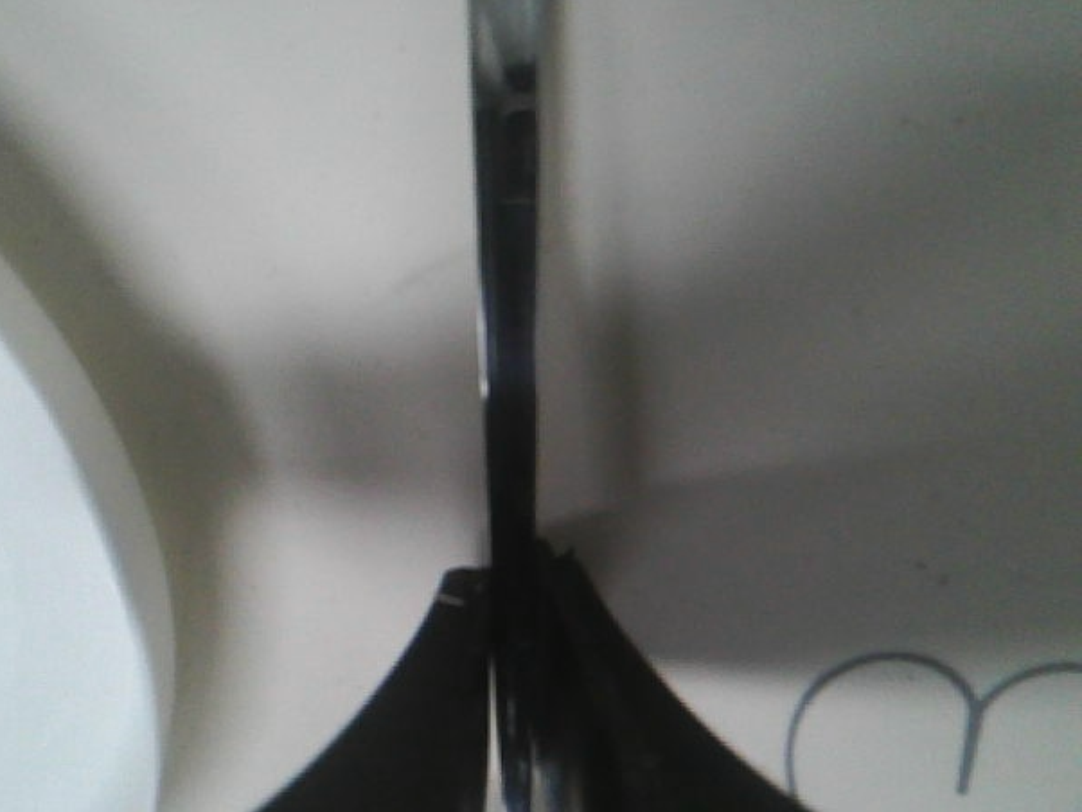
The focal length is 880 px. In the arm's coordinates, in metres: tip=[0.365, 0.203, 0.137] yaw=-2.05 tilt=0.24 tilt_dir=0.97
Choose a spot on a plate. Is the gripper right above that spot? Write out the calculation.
Plate: pixel (49, 593)
Where the gripper would land: (537, 599)
Gap right in the image ≈ -0.080 m
Gap up in the image ≈ -0.008 m
Image right, in the arm's axes = (cos(yaw), sin(yaw)) = (cos(-2.05), sin(-2.05)) = (-0.461, -0.887)
Image up, in the arm's axes = (-sin(yaw), cos(yaw)) = (0.887, -0.461)
Move = gap right × image right + gap up × image up = -0.080 × (-0.461, -0.887) + (-0.008) × (0.887, -0.461) = (0.030, 0.075) m
Target = tip + move = (0.365, 0.203) + (0.030, 0.075) = (0.395, 0.278) m
Distance to move = √(0.030² + 0.075²) = 0.081 m
Lined up (within 0.02 m)? 0.081 ≥ 0.02, so no
